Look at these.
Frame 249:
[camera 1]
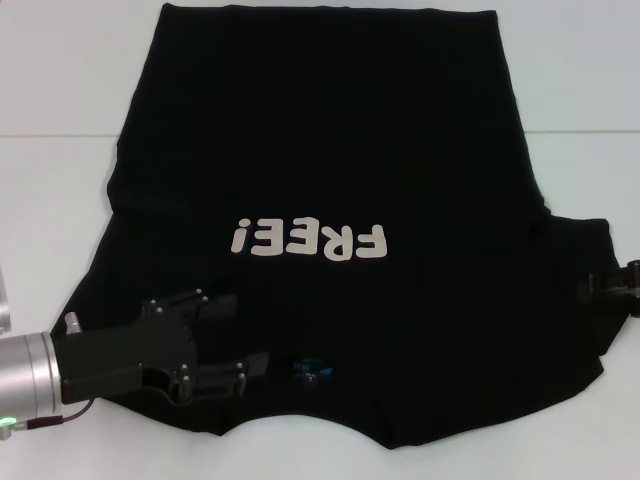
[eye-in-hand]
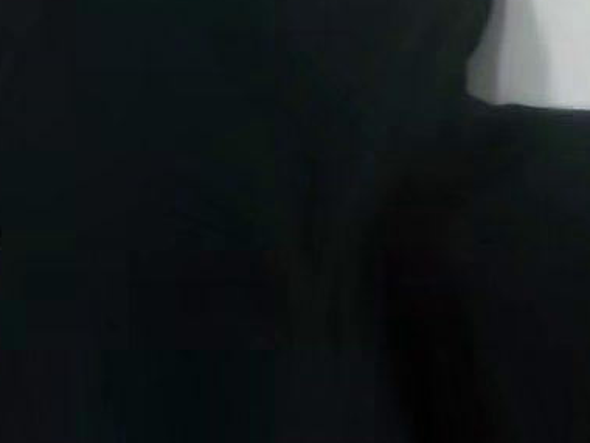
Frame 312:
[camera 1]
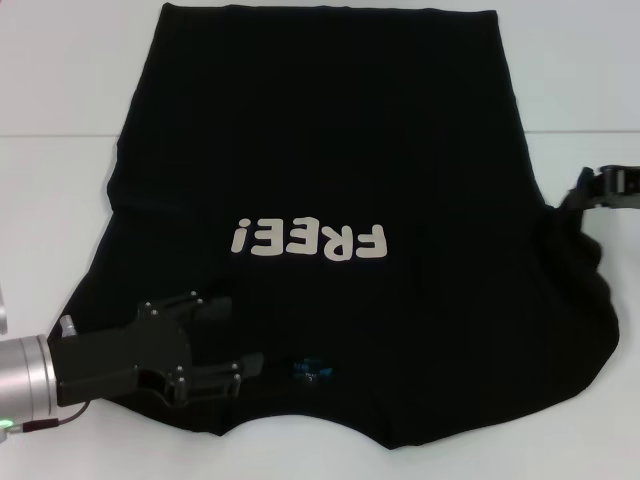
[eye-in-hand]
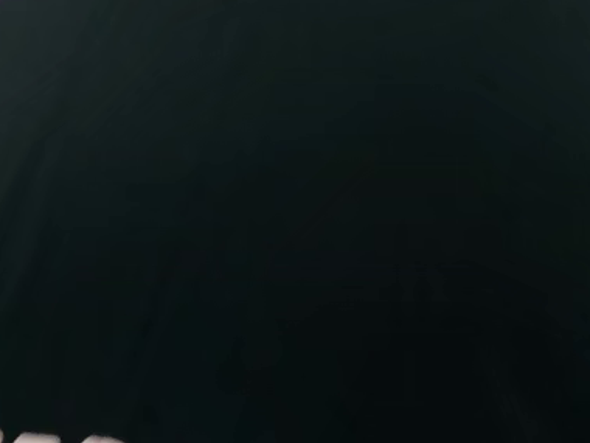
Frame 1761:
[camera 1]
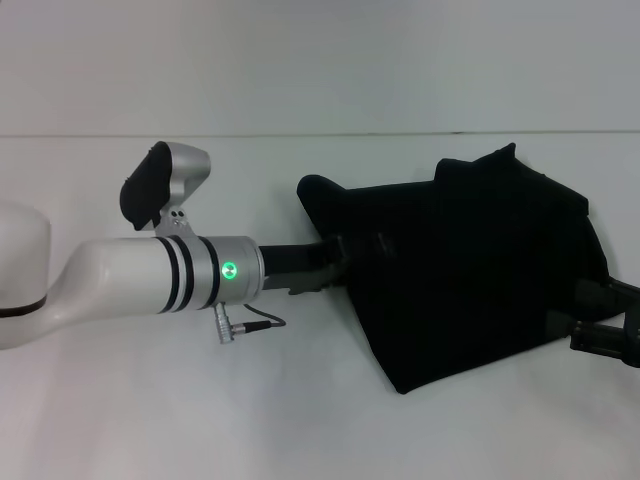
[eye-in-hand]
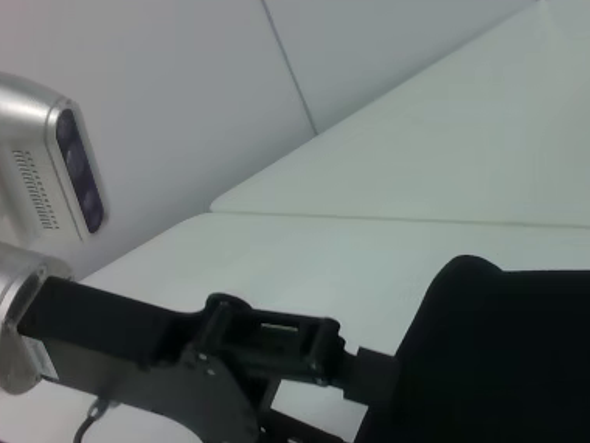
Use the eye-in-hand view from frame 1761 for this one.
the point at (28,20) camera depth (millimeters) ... 914
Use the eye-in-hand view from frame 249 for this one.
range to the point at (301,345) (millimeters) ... 256
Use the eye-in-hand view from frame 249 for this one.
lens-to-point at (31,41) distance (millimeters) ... 358
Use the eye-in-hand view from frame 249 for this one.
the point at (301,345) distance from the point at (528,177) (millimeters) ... 76
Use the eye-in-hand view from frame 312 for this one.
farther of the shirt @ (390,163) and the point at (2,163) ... point at (2,163)
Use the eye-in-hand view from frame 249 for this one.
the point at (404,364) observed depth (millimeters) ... 240
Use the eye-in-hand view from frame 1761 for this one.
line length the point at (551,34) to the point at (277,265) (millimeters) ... 511
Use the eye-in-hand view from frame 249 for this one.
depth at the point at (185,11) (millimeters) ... 323
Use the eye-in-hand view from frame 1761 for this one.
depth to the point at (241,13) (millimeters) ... 1025
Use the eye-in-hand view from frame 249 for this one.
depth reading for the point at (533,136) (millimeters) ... 241
